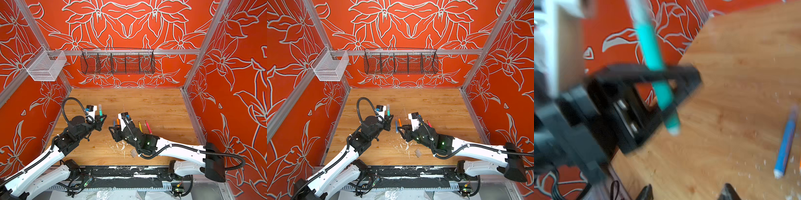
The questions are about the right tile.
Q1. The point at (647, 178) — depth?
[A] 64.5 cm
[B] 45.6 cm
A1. B

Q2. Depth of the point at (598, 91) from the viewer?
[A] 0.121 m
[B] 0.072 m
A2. A

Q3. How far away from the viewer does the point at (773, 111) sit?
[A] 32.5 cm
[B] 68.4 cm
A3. A

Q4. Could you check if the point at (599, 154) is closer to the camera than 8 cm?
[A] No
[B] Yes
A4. A

